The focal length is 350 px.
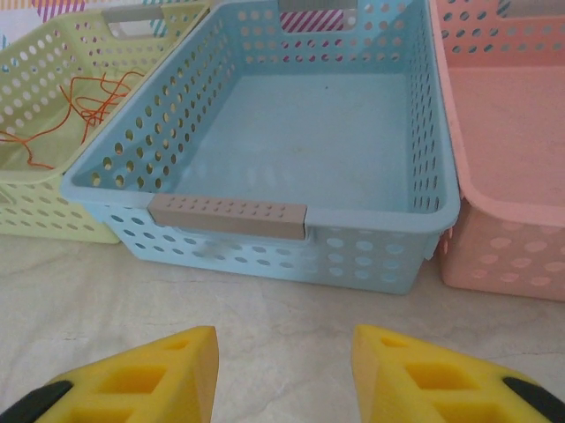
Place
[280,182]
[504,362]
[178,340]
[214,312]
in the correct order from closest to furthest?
[178,340] → [504,362] → [214,312] → [280,182]

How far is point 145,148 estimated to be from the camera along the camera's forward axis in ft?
0.849

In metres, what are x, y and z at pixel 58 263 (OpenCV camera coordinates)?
(-0.171, 0.039, 0.267)

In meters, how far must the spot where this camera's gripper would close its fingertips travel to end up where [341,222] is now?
0.070

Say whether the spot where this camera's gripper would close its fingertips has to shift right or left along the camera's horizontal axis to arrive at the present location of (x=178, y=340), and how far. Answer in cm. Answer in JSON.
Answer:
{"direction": "left", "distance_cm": 2.5}

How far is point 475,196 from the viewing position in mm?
147

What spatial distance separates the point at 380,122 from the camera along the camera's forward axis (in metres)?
0.324

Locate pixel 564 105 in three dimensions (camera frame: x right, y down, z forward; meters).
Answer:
(0.252, -0.095, 0.302)

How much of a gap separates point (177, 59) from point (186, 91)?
0.028m

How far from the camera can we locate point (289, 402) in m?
0.182

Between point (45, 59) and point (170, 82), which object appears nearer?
point (170, 82)

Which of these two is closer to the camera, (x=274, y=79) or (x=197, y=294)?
(x=197, y=294)

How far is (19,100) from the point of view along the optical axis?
38.1 centimetres

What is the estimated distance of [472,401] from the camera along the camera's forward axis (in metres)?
0.057

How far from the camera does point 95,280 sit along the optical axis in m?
0.251

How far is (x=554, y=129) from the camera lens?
0.284m

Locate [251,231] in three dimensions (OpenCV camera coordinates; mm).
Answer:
(-13, 9, 166)

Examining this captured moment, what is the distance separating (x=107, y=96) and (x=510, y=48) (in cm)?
45.5

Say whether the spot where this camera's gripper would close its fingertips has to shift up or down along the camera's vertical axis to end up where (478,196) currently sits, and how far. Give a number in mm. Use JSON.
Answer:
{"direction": "up", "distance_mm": 42}

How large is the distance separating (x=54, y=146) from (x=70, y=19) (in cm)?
17.2

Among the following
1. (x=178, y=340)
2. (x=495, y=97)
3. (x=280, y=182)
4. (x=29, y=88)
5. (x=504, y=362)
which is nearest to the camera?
(x=178, y=340)

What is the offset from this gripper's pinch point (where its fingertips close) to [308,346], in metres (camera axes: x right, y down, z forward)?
(0.016, 0.042, 0.107)

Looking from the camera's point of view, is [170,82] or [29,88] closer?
[170,82]

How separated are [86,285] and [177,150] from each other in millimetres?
128

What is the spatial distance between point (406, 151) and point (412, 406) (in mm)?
264

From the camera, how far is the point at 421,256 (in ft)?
0.563

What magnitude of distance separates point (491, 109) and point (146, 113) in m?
0.298
